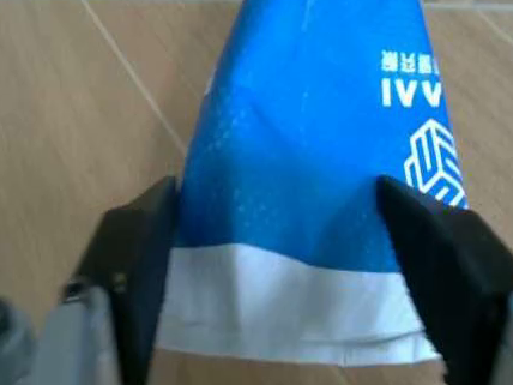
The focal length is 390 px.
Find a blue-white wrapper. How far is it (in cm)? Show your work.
Location: (326, 98)
Edge pixels: (200, 116), (456, 156)
Size in the image = √((456 - 200)² + (156 - 116)²) = 259 px
True size ≈ 8.7 cm
Depth = focal length × true size / size in the image = 390 × 8.7 / 259 = 13.1 cm
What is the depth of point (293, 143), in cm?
11.8
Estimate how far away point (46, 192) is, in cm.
17.5
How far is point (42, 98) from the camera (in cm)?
19.0
